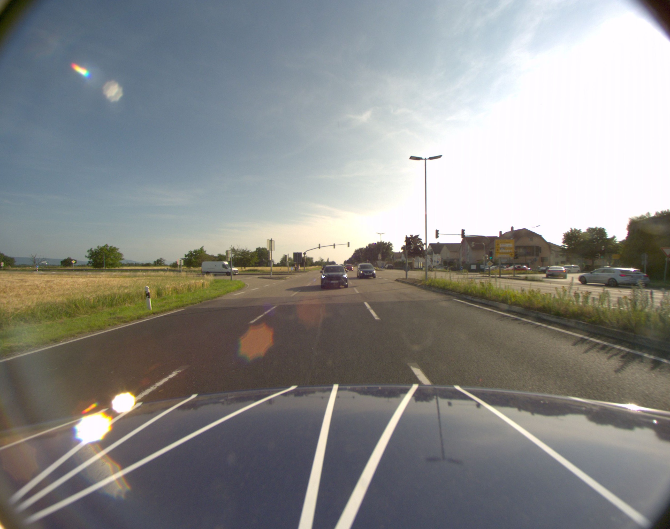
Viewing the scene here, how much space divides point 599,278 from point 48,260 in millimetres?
125351

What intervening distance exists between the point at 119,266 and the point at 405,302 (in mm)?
100230

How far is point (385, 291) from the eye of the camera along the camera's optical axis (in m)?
13.7

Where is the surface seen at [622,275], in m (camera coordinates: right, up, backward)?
(20.37, -0.60, -16.74)

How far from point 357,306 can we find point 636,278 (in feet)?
69.3

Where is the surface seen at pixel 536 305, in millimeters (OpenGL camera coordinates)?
(5609, -1079, -6600)

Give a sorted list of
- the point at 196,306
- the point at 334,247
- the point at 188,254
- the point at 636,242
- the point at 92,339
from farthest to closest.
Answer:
the point at 188,254 > the point at 334,247 > the point at 636,242 > the point at 196,306 > the point at 92,339

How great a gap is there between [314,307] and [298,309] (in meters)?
0.65

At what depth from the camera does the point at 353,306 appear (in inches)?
369

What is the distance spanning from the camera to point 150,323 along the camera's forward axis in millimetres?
7679

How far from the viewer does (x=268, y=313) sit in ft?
28.1

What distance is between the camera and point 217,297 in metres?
12.8

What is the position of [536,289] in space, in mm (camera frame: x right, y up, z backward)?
(12204, -1386, -14322)

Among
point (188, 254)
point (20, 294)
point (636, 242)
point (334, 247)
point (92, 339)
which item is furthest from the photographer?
point (188, 254)

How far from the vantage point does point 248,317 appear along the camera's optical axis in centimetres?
810

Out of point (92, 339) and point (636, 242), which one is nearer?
point (92, 339)

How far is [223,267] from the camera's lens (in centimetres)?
4190

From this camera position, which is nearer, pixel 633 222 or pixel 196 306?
pixel 196 306

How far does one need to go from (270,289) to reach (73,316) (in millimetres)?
10188

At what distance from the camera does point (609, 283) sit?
17.6 meters

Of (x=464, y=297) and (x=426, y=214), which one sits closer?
(x=464, y=297)

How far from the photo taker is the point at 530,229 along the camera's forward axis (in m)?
57.9

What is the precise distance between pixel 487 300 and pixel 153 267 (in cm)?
8249
